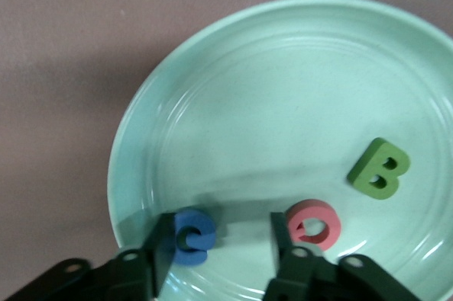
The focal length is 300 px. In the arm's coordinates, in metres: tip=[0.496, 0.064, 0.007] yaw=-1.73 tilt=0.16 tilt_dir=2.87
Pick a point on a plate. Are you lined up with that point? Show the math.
Plate: at (301, 110)
Where the gripper would land: (223, 216)
Offset right in the picture ≈ 0.042 m
Offset up in the picture ≈ 0.064 m
Picture right, in the arm's axes = (cos(yaw), sin(yaw)) = (cos(-1.73), sin(-1.73)) = (-0.159, -0.987)
Picture up, in the arm's axes = (-sin(yaw), cos(yaw)) = (0.987, -0.159)
Move = offset right * picture right + offset up * picture up = 0.042 * (-0.159, -0.987) + 0.064 * (0.987, -0.159) = (0.056, -0.052) m
Target = tip + move = (0.496, 0.064) + (0.056, -0.052) = (0.552, 0.012) m
Distance to move = sqrt(0.056^2 + (-0.052)^2) = 0.076 m
Lined up (within 0.02 m)? 0.076 >= 0.02, so no
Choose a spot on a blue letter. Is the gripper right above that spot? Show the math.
Blue letter: at (192, 236)
Where the gripper would land: (223, 216)
Offset right in the picture ≈ -0.017 m
Offset up in the picture ≈ -0.007 m
Picture right, in the arm's axes = (cos(yaw), sin(yaw)) = (cos(-1.73), sin(-1.73)) = (-0.159, -0.987)
Picture up, in the arm's axes = (-sin(yaw), cos(yaw)) = (0.987, -0.159)
Move = offset right * picture right + offset up * picture up = -0.017 * (-0.159, -0.987) + (-0.007) * (0.987, -0.159) = (-0.004, 0.018) m
Target = tip + move = (0.496, 0.064) + (-0.004, 0.018) = (0.492, 0.082) m
Distance to move = sqrt((-0.004)^2 + 0.018^2) = 0.018 m
Lined up (within 0.02 m)? 0.018 < 0.02, so yes
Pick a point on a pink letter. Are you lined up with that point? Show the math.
Pink letter: at (315, 223)
Where the gripper would land: (223, 216)
Offset right in the picture ≈ 0.055 m
Offset up in the picture ≈ -0.005 m
Picture right, in the arm's axes = (cos(yaw), sin(yaw)) = (cos(-1.73), sin(-1.73)) = (-0.159, -0.987)
Picture up, in the arm's axes = (-sin(yaw), cos(yaw)) = (0.987, -0.159)
Move = offset right * picture right + offset up * picture up = 0.055 * (-0.159, -0.987) + (-0.005) * (0.987, -0.159) = (-0.014, -0.053) m
Target = tip + move = (0.496, 0.064) + (-0.014, -0.053) = (0.482, 0.011) m
Distance to move = sqrt((-0.014)^2 + (-0.053)^2) = 0.055 m
Lined up (within 0.02 m)? 0.055 >= 0.02, so no
